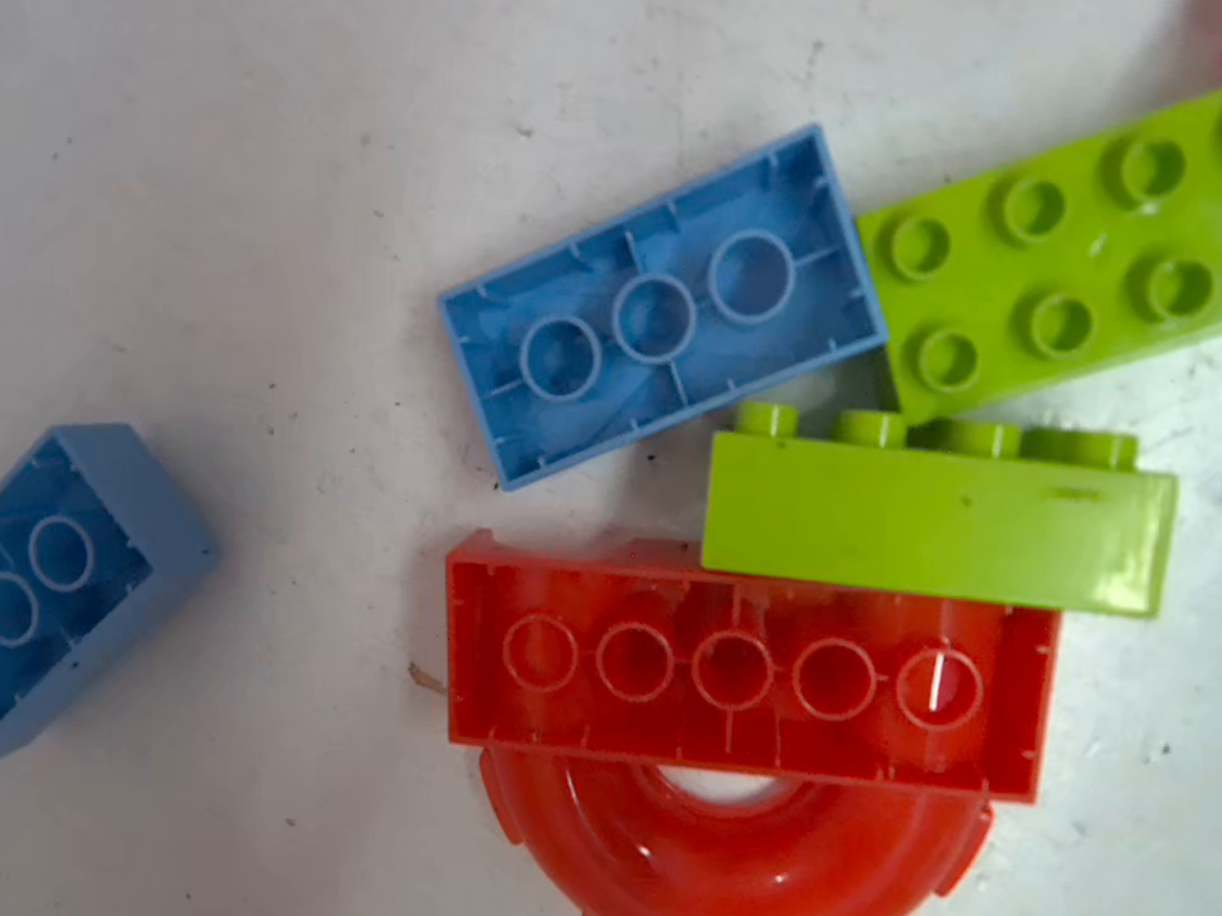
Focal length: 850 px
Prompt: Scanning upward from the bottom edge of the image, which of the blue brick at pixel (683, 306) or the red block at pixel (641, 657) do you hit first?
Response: the red block

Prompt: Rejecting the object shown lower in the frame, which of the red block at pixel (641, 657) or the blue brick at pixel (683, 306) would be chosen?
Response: the blue brick

